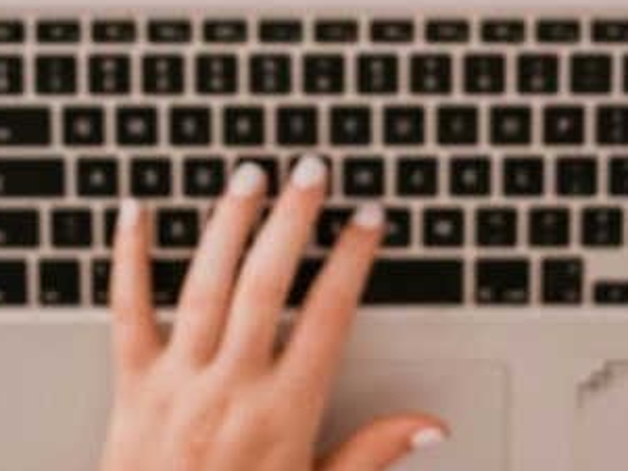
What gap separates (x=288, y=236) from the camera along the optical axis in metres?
0.77

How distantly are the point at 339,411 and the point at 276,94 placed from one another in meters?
0.16

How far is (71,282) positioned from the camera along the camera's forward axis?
2.67ft

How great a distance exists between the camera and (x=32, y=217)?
0.81m

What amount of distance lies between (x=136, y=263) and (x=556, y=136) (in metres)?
0.20

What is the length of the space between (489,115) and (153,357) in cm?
19

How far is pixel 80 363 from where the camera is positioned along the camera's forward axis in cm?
82

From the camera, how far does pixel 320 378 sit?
0.79 m

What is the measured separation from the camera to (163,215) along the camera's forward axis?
31.7 inches

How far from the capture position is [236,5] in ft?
2.59

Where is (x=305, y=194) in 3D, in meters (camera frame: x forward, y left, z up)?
(0.78, 0.00, 0.02)

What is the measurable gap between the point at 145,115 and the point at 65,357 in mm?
121

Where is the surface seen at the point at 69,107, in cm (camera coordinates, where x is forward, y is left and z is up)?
(80, 11, 6)

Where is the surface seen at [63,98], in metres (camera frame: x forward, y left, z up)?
(0.80, 0.11, 0.06)

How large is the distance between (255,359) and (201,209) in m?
0.08

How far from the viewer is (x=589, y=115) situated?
789 millimetres

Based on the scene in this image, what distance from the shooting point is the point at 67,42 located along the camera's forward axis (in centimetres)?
79
